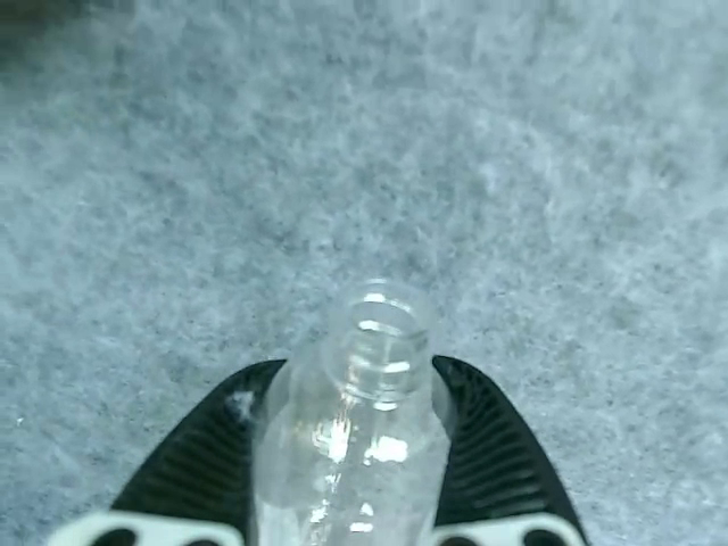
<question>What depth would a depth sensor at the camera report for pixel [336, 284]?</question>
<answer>I'd say 0.124 m.</answer>
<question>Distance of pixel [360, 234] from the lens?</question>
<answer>Looks like 0.117 m.</answer>
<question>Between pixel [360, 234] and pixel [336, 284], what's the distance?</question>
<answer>~0.015 m</answer>
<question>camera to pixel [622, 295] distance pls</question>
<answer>Roughly 0.117 m.</answer>
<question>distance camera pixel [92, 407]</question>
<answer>I'd say 0.156 m.</answer>
